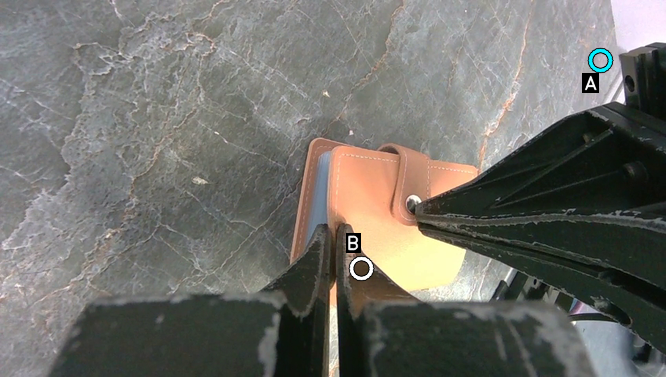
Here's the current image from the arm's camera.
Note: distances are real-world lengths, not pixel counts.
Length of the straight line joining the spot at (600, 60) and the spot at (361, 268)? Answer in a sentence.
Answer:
Taking depth into account, the spot at (600, 60) and the spot at (361, 268) are 437 mm apart.
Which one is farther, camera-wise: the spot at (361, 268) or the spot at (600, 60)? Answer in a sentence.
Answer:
Measured from the camera, the farther of the spot at (361, 268) and the spot at (600, 60) is the spot at (600, 60).
